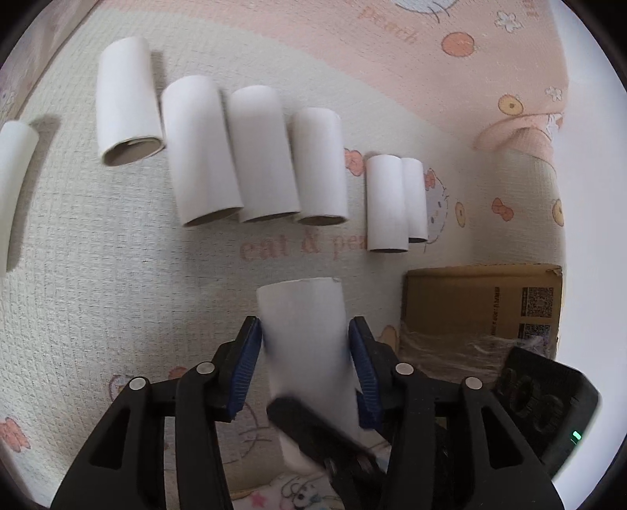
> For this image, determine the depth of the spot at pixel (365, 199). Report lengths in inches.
~9.9 inches
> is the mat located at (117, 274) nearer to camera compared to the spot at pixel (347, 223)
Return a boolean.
True
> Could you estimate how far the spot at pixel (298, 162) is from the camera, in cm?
~17.6 centimetres
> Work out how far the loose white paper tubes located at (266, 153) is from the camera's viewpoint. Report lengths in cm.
~14.7 centimetres
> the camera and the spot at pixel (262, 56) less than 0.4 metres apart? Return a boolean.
True
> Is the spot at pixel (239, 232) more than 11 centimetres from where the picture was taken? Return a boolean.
True
